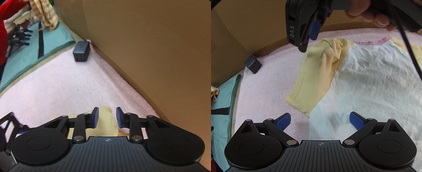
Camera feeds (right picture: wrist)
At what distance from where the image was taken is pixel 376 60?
18.5cm

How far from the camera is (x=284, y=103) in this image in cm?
19.1

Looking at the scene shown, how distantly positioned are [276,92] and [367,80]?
192mm

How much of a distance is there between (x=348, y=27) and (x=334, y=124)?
10.29 inches

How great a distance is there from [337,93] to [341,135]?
73 millimetres

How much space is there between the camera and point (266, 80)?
0.768ft

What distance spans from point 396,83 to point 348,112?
0.369 feet

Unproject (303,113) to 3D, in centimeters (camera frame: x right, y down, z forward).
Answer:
(-3.1, 4.2, 17.2)

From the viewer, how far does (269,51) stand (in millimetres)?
284

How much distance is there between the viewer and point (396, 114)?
0.129 m

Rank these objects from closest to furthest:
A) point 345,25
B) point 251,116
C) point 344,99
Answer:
point 344,99
point 251,116
point 345,25

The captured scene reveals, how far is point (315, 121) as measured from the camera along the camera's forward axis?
0.530 feet

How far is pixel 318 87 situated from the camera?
18.0cm

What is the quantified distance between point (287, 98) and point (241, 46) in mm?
261

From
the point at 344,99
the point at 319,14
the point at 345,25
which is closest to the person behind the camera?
the point at 319,14

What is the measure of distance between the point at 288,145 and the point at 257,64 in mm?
294

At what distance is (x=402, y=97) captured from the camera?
0.135 meters

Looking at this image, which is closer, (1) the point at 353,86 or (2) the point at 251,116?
(1) the point at 353,86

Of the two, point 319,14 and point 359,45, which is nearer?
point 319,14

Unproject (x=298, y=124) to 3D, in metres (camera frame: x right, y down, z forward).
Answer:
(-0.039, 0.061, 0.165)

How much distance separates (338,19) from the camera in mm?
213

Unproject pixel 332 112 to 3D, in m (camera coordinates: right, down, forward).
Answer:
(0.020, 0.037, 0.162)

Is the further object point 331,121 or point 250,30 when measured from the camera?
point 250,30
